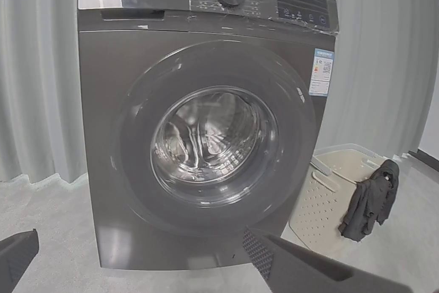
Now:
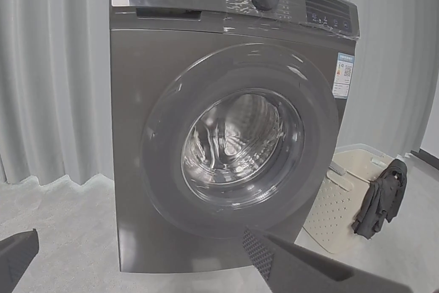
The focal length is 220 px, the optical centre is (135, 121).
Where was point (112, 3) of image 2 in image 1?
[79, 6]
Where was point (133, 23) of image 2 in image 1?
[99, 24]
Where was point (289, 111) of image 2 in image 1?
[263, 109]
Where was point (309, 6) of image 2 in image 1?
[281, 2]
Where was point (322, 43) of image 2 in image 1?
[296, 39]
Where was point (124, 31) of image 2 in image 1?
[91, 32]
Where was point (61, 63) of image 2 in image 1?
[49, 64]
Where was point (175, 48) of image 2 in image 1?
[140, 47]
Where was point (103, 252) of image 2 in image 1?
[87, 248]
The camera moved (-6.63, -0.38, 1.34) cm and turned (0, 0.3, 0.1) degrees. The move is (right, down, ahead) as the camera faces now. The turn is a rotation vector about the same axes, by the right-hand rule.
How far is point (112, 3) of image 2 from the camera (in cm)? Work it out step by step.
In image 1: (79, 6)
Lens distortion: too large to triangulate
Depth by eye ≈ 36.7 cm
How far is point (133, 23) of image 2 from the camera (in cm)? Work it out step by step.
In image 1: (99, 24)
Lens distortion: too large to triangulate
Depth by eye ≈ 38.5 cm
